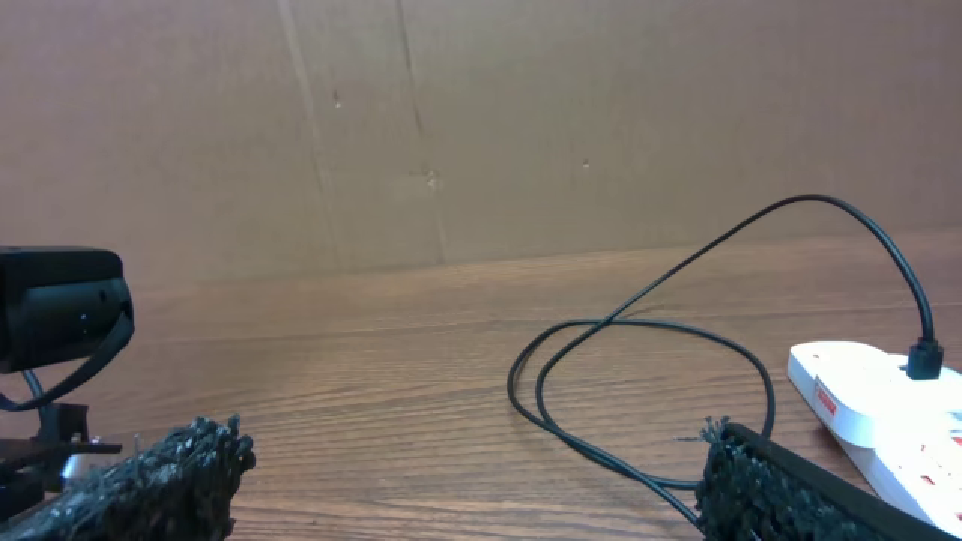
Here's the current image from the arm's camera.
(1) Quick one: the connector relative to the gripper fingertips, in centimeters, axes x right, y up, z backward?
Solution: (24.4, -1.1, -16.7)
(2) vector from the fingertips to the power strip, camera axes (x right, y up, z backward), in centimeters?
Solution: (22.0, -4.3, -16.2)
